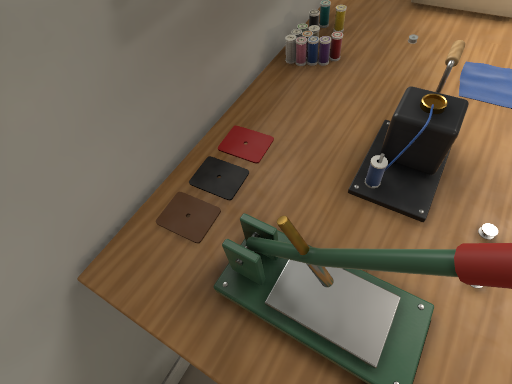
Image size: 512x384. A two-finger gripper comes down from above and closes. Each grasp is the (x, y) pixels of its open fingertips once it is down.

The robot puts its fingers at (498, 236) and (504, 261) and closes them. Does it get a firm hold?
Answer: No

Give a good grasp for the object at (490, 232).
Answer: [[471, 232], [501, 232]]

